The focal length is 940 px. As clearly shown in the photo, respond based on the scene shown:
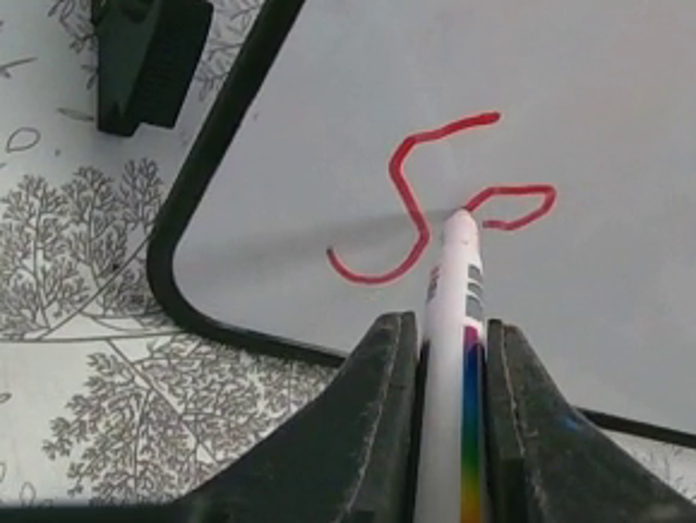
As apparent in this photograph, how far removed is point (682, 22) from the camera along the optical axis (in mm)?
176

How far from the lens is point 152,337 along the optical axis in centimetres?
22.6

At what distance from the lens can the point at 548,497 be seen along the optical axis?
78 millimetres

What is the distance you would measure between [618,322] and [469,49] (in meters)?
0.096

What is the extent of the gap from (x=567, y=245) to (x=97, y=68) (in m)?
0.122

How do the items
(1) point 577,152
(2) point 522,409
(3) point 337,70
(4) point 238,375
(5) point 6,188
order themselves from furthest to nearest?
(4) point 238,375, (5) point 6,188, (1) point 577,152, (3) point 337,70, (2) point 522,409

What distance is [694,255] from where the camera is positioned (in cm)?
22.3

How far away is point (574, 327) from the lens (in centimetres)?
23.6

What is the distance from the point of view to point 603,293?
22.8cm

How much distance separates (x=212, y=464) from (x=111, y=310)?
0.042 meters

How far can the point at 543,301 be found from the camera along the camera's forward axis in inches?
8.93

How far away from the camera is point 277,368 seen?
24.3 centimetres

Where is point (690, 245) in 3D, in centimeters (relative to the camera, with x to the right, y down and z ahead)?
(8.3, -0.4, 22.0)

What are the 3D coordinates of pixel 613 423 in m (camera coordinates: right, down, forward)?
(0.078, 0.048, 0.273)

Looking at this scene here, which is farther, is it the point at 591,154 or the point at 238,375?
the point at 238,375

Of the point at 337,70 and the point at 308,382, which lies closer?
the point at 337,70

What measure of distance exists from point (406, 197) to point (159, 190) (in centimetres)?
7.1

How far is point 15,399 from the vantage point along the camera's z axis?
0.667 feet

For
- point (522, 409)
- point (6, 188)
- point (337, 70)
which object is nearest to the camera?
point (522, 409)

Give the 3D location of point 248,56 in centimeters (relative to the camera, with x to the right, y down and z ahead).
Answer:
(-1.7, -3.7, 17.0)

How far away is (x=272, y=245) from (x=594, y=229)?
0.239 ft

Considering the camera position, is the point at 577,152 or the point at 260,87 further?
the point at 577,152
